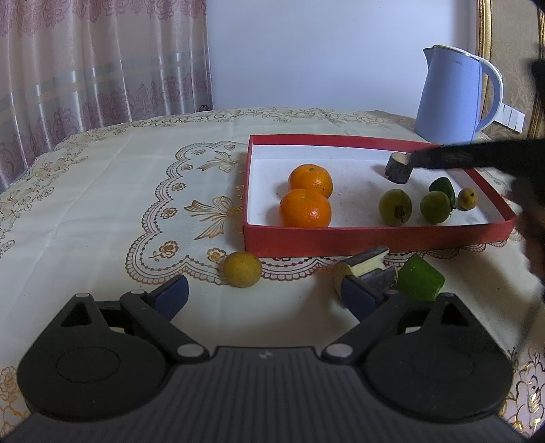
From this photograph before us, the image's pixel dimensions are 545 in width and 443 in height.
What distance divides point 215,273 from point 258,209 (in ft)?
0.277

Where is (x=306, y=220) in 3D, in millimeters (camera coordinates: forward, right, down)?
(192, 31, 4)

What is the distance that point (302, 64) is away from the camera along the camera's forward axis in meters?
0.973

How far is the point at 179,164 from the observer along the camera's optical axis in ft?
1.093

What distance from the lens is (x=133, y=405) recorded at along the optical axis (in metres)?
0.037

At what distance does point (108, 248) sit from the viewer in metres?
0.199

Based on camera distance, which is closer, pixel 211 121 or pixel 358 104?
pixel 211 121

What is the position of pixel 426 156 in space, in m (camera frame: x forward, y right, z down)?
(0.178, 0.135, -0.050)

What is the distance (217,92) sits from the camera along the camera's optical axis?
1171 mm

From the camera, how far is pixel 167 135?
1.413 ft

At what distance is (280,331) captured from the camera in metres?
0.146

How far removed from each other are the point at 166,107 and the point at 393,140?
1006mm

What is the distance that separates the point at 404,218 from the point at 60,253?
1.086ft

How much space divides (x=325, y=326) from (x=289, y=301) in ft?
0.102

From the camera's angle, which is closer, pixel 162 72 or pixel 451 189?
pixel 451 189

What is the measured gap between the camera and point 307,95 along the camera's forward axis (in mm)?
1053

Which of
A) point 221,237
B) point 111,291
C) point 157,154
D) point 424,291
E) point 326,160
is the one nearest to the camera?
point 424,291

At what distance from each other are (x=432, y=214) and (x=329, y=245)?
5.05 inches

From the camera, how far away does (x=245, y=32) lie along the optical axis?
0.944 metres

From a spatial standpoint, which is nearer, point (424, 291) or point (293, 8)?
point (424, 291)

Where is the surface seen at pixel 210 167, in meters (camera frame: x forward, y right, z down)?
(0.322, -0.073, -0.064)

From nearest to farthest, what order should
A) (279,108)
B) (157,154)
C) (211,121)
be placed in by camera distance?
(157,154), (211,121), (279,108)

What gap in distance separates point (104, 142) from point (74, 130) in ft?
1.155
